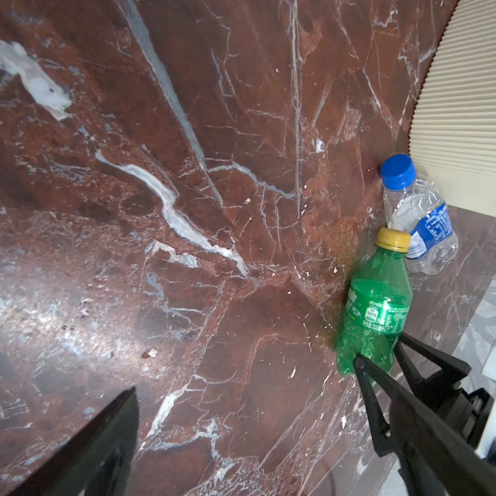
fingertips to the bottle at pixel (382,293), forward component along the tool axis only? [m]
approx. 0.166 m
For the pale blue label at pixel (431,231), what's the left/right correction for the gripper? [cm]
19.0 cm to the right
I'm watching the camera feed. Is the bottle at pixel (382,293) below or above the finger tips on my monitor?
above
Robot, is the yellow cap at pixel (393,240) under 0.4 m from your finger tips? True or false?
true
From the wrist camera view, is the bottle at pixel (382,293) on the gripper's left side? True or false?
false
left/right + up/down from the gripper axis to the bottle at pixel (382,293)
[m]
0.121 m to the right / 0.075 m down
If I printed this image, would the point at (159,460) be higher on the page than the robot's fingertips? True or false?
false
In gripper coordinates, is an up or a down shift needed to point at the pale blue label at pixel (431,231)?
down
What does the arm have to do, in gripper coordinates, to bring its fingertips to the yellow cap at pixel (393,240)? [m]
0.131 m to the right / 0.030 m down / 0.187 m forward
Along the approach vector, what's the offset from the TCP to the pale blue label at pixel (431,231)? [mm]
approx. 220 mm
